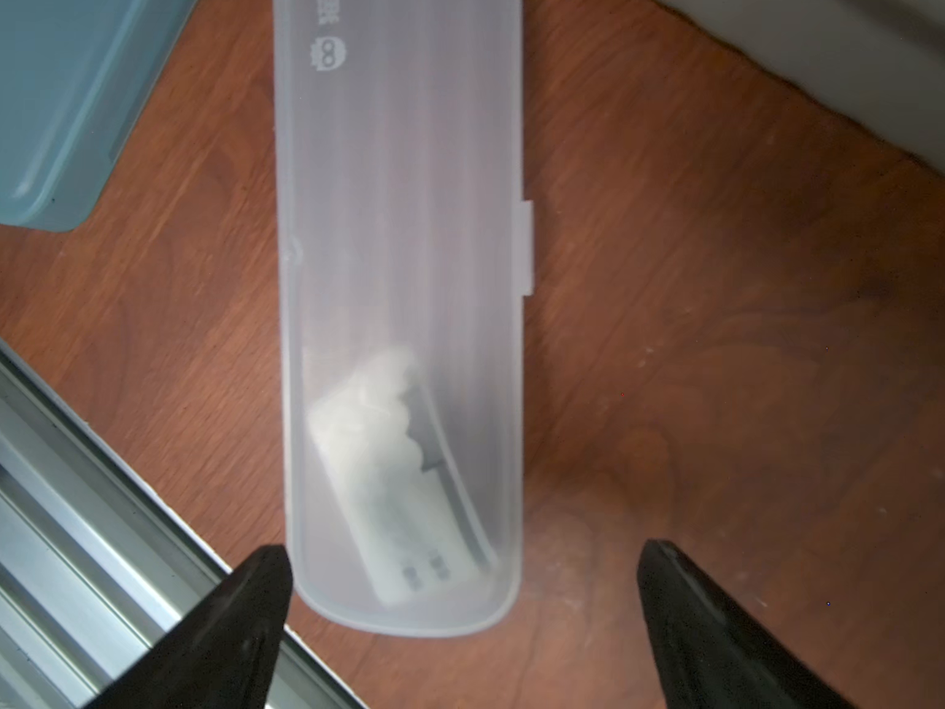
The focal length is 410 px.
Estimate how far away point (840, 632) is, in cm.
12.8
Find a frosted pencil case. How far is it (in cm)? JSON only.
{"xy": [401, 292], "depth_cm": 12.5}
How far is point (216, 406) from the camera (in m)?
0.15
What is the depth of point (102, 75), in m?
0.14
